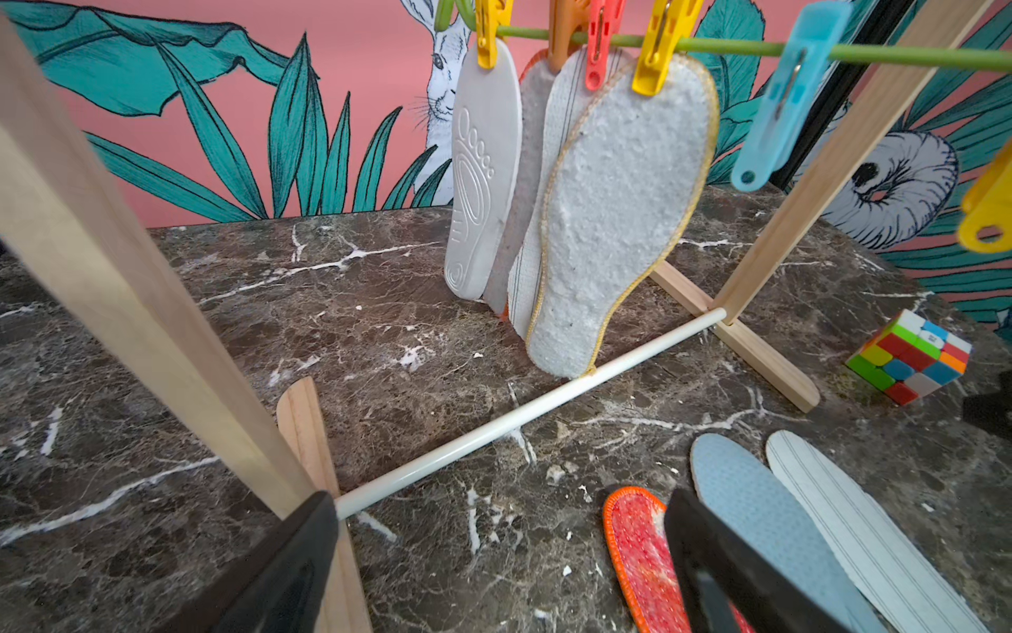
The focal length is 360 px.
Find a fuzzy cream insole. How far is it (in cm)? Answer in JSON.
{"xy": [627, 179], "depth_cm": 18.6}
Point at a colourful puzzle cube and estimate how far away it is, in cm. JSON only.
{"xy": [912, 359], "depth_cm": 34.1}
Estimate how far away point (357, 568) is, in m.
0.222
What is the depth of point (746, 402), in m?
0.343
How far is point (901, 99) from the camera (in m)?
0.242
